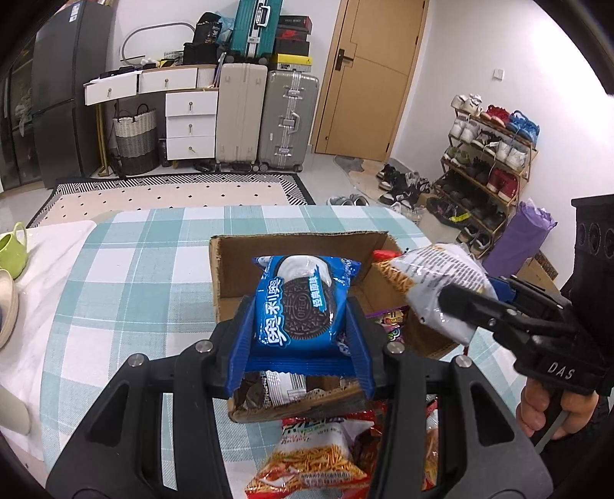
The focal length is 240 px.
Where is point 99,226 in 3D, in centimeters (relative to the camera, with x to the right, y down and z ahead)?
(-39.0, -2.9, 33.7)

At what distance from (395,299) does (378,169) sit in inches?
85.53

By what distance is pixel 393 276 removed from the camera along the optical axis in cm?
13.3

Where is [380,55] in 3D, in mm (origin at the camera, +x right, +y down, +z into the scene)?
(769, -1768, 1646)

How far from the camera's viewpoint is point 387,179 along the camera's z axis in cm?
185.8

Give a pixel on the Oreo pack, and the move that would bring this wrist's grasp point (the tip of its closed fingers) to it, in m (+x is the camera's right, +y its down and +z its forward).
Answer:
[302, 303], offset (0.002, -0.004, -0.015)

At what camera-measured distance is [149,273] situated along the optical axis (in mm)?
292

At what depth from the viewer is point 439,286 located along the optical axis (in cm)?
11.5

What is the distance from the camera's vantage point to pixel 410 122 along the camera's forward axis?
2076mm

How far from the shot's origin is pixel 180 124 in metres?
1.304

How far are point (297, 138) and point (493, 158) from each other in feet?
4.560

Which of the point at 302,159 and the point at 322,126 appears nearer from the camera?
the point at 302,159

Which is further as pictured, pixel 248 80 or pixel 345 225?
pixel 248 80

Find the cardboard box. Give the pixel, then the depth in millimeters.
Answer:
[291,241], 246 millimeters

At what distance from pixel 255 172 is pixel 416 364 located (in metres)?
1.731

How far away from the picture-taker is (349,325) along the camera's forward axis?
9.8 centimetres

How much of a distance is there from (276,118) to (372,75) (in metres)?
1.172

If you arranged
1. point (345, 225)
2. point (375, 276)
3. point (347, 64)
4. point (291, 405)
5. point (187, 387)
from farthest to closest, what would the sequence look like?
1. point (347, 64)
2. point (345, 225)
3. point (375, 276)
4. point (291, 405)
5. point (187, 387)

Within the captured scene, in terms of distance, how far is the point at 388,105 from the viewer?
2021 millimetres
